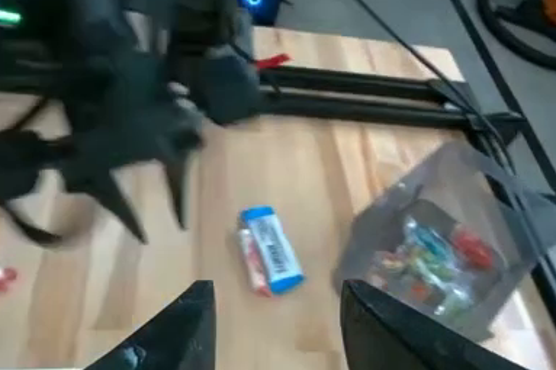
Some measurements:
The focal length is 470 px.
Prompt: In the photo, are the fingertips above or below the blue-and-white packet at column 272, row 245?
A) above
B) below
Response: B

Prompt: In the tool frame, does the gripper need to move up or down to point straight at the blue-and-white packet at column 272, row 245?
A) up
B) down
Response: B

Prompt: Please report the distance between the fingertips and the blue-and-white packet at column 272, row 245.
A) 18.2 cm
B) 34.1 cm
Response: B

